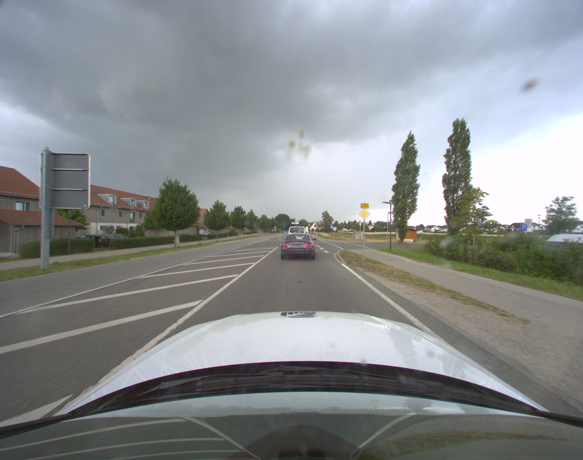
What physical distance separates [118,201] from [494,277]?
184 feet

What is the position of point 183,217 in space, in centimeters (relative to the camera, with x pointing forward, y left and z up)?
(2315, 1192, 113)

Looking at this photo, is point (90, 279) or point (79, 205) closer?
point (90, 279)

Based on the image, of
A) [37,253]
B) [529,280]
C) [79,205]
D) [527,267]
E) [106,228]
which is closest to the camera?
[529,280]

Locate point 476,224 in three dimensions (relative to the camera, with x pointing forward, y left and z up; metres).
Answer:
(15.04, -12.51, 0.31)

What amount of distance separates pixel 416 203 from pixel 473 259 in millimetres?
17617

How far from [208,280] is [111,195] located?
155 ft

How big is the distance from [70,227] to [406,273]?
27.7m

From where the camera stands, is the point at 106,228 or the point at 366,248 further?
the point at 106,228

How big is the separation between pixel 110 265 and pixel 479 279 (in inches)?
600

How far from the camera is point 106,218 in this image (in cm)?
3943

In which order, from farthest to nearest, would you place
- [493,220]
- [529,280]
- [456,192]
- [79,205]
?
[456,192]
[493,220]
[79,205]
[529,280]

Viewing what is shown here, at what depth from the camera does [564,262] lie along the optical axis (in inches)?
344

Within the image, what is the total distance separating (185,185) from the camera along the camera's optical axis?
80.0 feet

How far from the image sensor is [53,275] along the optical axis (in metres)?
7.99

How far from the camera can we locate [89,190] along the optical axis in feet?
37.0

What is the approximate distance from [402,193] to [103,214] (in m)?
50.1

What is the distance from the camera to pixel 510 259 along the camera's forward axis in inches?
414

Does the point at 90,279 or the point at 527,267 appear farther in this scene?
the point at 527,267

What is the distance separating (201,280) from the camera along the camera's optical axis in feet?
22.1

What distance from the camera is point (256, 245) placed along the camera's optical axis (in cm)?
2278

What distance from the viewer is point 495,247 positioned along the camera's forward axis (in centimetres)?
1417

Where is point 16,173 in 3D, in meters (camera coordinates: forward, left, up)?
(30.60, 39.08, 7.64)
